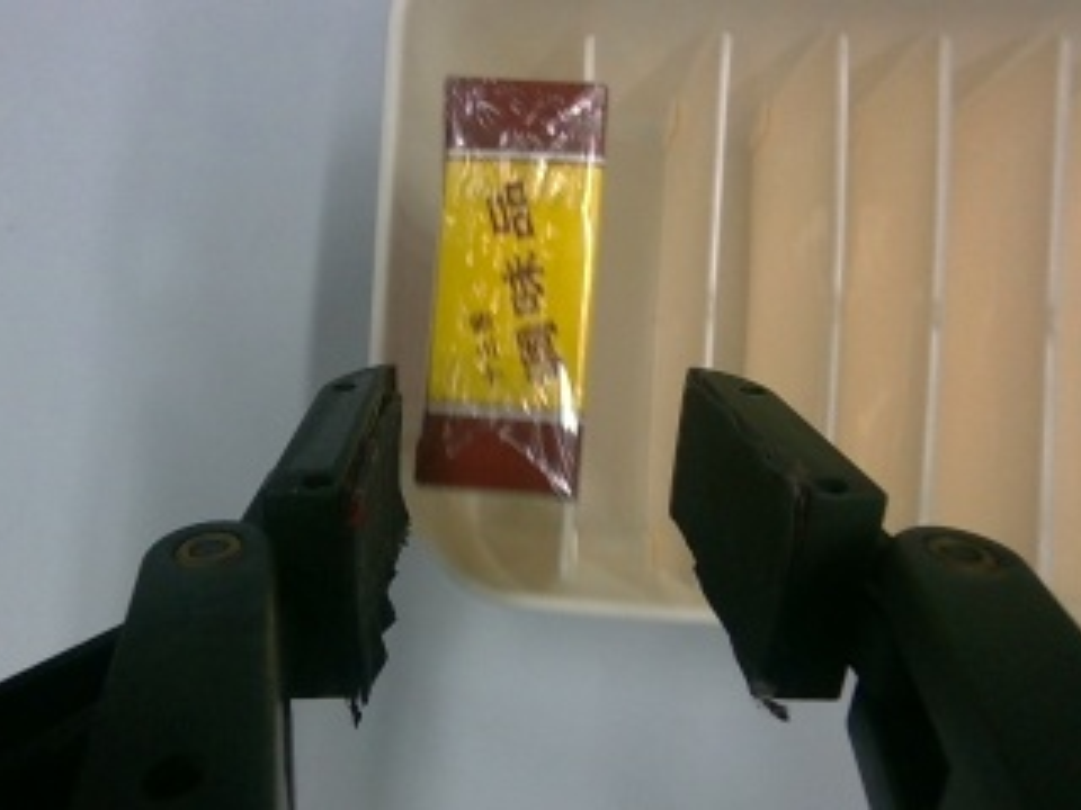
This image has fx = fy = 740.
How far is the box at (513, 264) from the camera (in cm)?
12.8
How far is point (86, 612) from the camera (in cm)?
24.7
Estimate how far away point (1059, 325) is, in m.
0.207
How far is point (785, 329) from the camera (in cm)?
21.4
